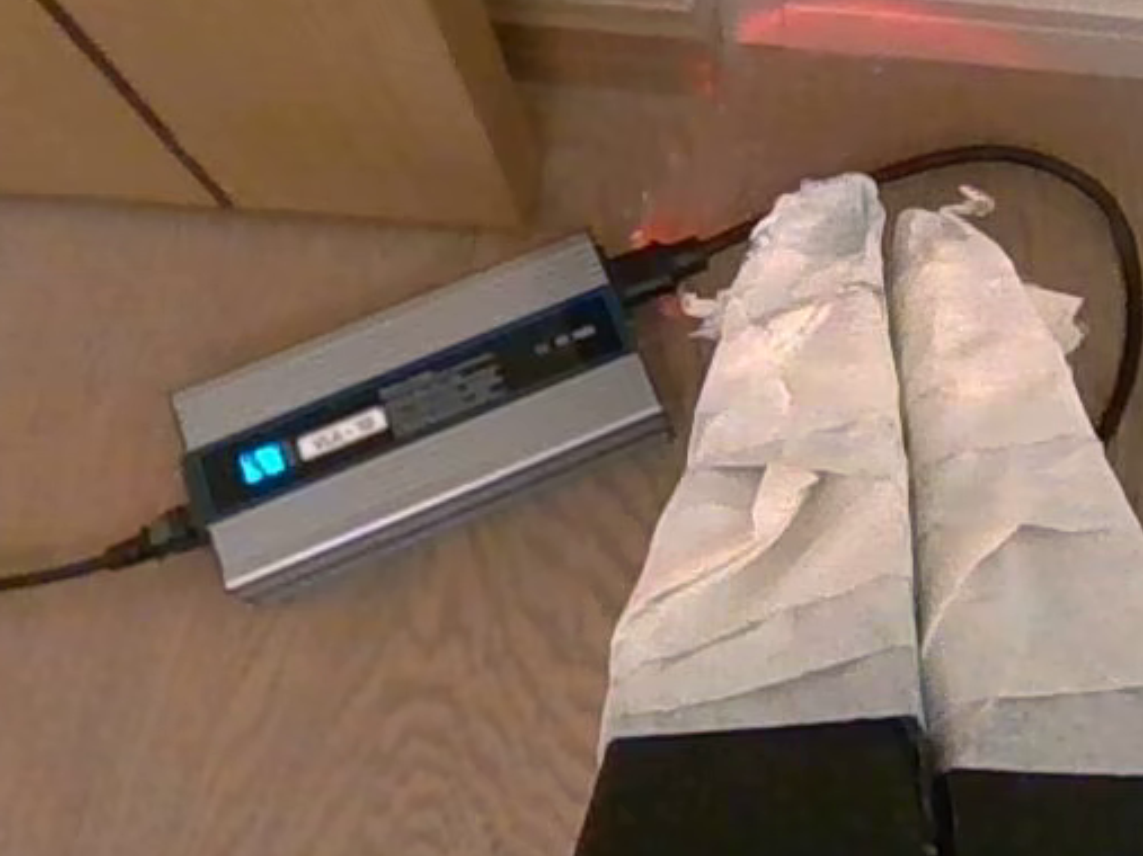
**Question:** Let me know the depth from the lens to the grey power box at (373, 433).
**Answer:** 70.1cm.

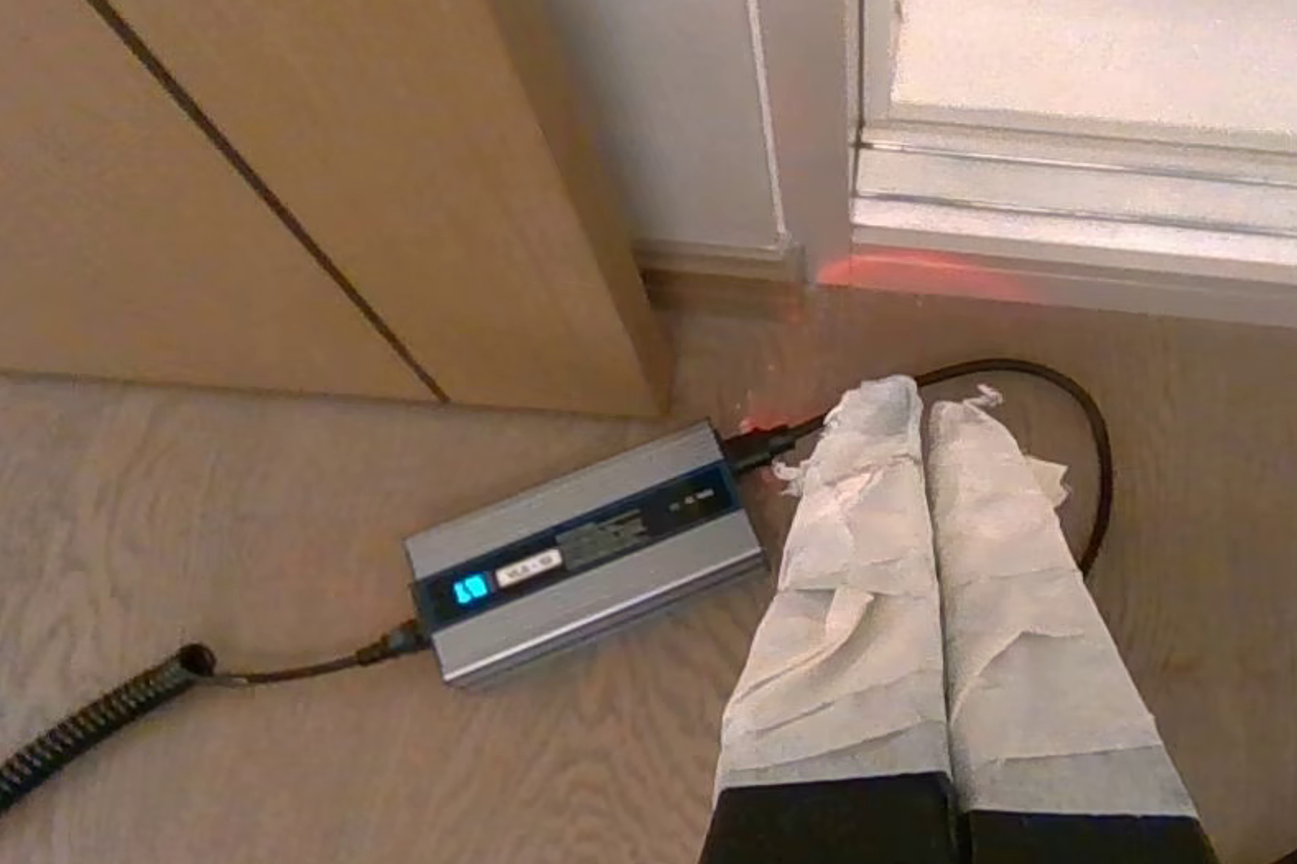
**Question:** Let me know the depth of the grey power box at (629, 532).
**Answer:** 71.1cm.

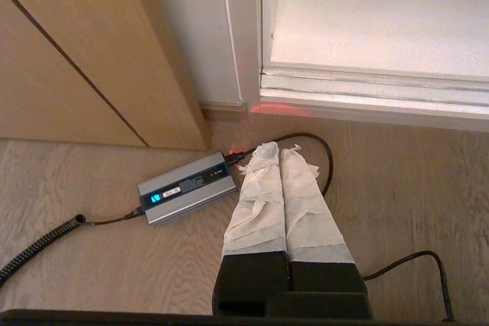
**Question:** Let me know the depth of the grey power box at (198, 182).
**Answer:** 70.7cm.

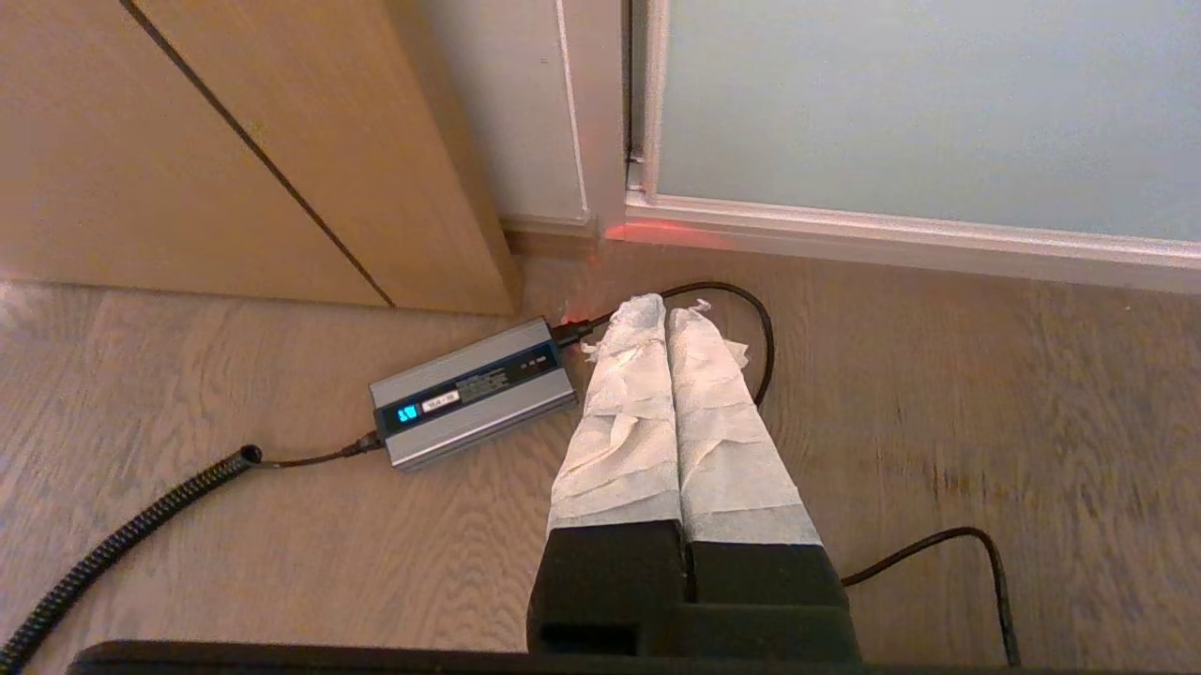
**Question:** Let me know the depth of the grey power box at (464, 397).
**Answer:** 70.3cm.

